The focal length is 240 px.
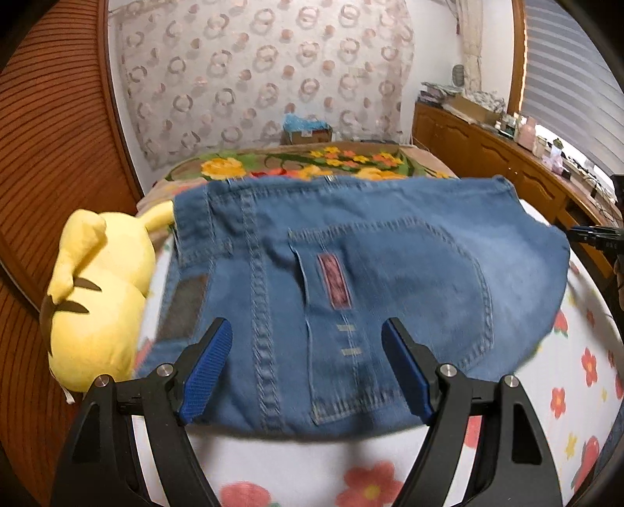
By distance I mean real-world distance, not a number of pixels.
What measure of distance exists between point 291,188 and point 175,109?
1768 millimetres

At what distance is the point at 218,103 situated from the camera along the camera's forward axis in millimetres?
1375

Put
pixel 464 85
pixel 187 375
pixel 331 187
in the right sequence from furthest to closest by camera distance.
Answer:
pixel 464 85, pixel 331 187, pixel 187 375

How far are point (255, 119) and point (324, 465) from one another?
1.882 metres

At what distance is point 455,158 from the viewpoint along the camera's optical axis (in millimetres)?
1387

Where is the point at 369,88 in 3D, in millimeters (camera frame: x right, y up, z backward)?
(490, 1341, -1452)

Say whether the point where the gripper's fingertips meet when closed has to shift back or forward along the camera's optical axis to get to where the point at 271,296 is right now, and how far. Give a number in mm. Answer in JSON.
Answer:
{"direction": "forward", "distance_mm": 46}

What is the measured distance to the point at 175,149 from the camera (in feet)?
5.024

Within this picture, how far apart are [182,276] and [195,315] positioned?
5.2 cm

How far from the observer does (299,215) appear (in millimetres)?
214

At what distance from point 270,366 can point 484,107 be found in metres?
1.927

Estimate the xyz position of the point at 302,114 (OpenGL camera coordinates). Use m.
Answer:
(-0.024, 1.115, -1.562)

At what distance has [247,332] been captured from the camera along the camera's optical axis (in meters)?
0.159

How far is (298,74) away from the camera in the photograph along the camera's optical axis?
4.395 ft

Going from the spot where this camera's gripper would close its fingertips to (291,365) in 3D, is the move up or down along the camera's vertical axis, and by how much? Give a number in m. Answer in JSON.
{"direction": "down", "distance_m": 0.032}

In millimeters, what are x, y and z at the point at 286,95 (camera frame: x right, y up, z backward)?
(-138, 1212, -1438)

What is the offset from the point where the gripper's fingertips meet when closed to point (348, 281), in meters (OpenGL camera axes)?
(0.033, 0.021, -0.053)

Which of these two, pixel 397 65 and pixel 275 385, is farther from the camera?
pixel 397 65

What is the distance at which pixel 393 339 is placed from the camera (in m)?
0.095

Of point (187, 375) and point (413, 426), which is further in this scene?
point (413, 426)

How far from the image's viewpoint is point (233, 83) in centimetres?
129.2

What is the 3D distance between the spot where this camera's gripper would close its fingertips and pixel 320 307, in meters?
0.042

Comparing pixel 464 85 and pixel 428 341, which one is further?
pixel 464 85

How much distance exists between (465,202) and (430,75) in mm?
2042

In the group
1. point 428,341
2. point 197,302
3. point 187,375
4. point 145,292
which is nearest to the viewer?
point 187,375

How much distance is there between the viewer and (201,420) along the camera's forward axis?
122 mm

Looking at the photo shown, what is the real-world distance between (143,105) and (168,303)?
1899mm
